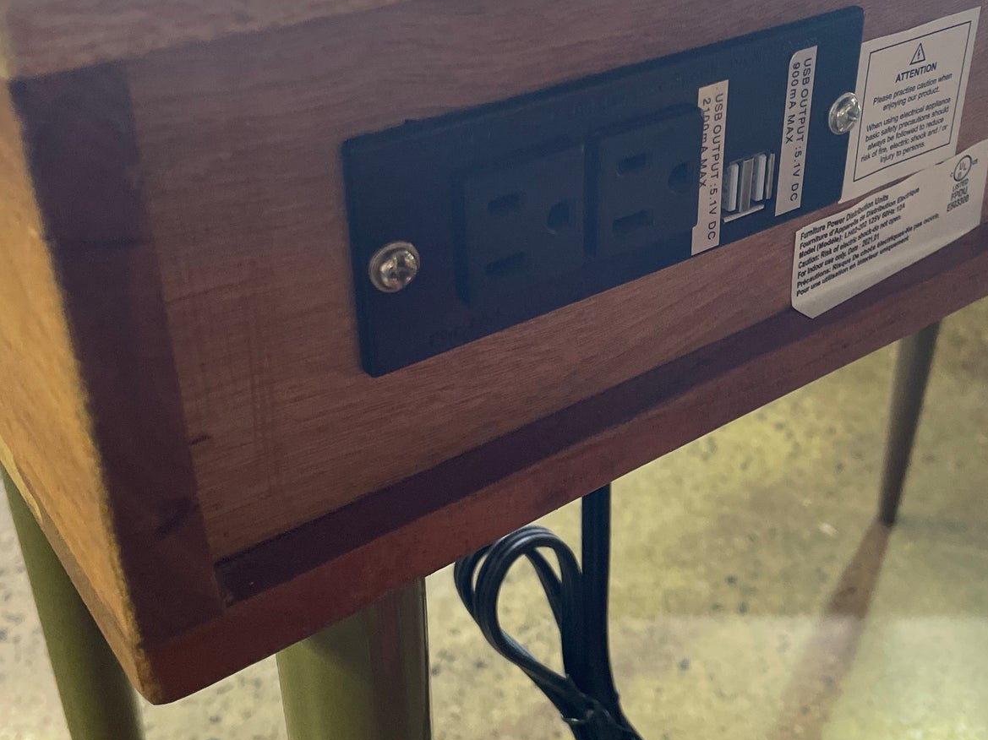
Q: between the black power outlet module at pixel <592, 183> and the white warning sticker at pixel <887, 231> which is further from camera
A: The white warning sticker sits farther back.
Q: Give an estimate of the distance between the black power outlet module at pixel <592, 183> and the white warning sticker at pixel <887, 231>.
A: It's about 10.9 centimeters.
